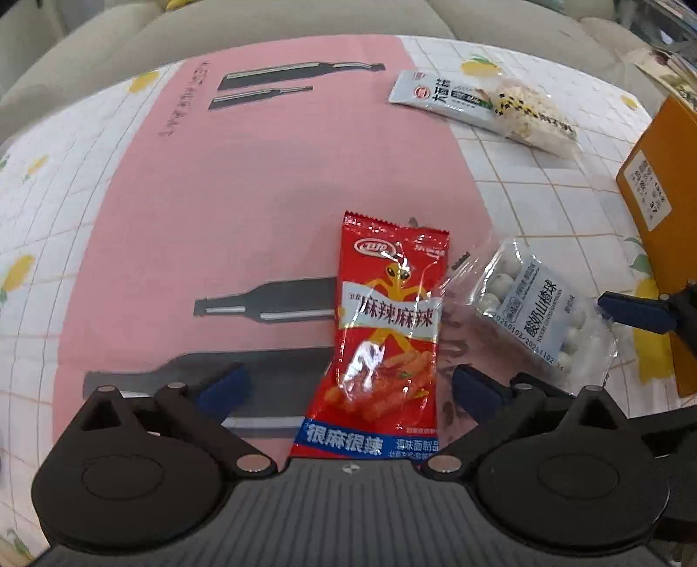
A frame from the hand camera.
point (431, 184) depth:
0.206 m
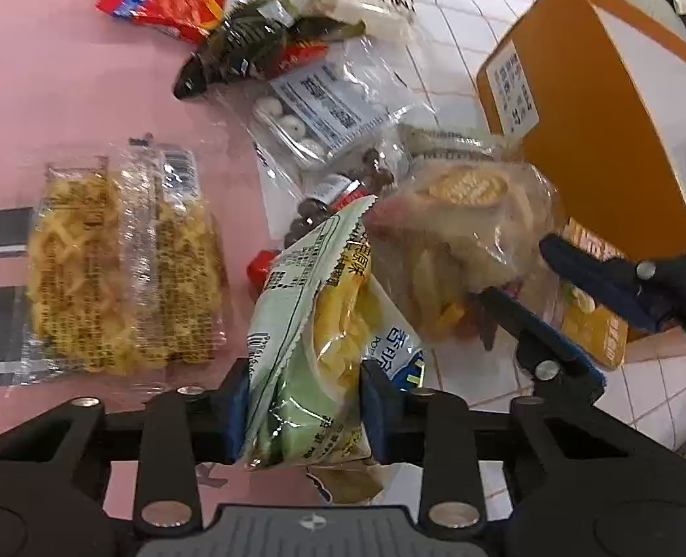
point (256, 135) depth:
0.245 m
